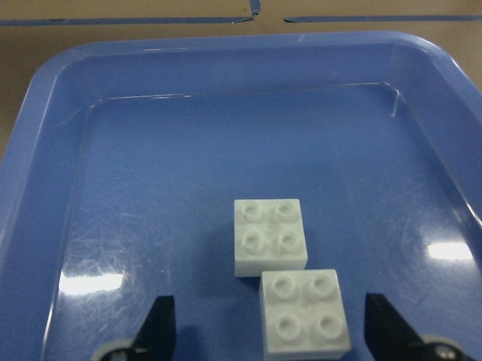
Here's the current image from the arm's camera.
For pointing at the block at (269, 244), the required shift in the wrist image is up.
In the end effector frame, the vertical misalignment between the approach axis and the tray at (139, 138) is seventy-nine millimetres up.
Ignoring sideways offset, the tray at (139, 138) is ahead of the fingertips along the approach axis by sixty-six millimetres.
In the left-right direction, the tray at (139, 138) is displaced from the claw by seventy-seven millimetres left.
